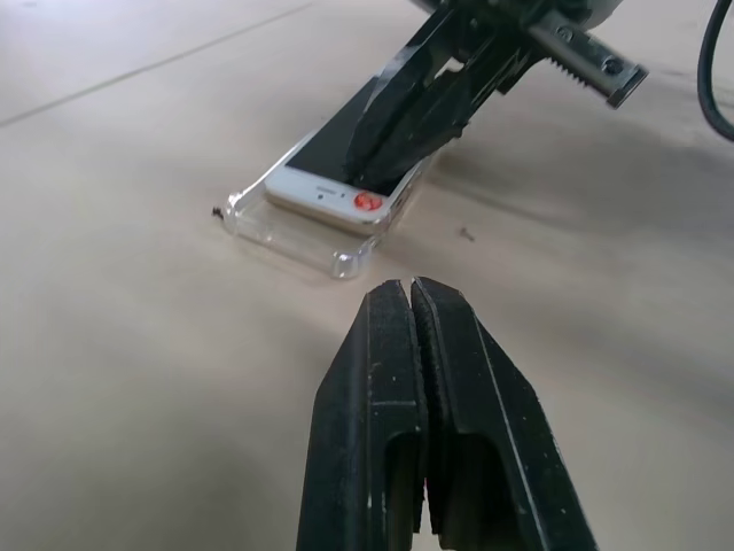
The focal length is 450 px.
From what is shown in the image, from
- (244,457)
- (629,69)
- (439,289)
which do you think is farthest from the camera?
(629,69)

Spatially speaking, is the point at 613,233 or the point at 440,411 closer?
the point at 440,411

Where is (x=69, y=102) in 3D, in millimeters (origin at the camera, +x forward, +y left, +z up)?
(238, 159, 93)

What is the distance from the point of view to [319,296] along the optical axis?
6.24 inches

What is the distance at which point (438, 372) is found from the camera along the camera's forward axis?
0.066 meters

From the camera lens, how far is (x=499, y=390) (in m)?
0.064

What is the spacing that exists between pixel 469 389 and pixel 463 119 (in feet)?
0.428

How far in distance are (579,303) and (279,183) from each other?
12.4cm

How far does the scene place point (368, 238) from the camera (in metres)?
0.176

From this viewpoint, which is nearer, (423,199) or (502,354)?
(502,354)

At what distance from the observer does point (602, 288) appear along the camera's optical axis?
17.1cm

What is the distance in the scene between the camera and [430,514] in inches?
2.65

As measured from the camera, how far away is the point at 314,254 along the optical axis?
172mm

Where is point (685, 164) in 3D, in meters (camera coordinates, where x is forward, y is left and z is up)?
(0.240, -0.171, 0.060)

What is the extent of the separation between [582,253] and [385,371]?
148 mm

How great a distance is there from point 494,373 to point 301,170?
0.468 ft

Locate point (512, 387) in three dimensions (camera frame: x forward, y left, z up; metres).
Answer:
(0.065, -0.021, -0.016)

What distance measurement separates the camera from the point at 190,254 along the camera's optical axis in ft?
0.546

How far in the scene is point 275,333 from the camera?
0.146 m

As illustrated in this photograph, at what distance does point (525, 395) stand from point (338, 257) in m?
0.114

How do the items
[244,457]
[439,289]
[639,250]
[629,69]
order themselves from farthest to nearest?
[639,250], [629,69], [244,457], [439,289]

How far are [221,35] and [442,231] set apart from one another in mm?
242

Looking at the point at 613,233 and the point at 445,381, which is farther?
the point at 613,233
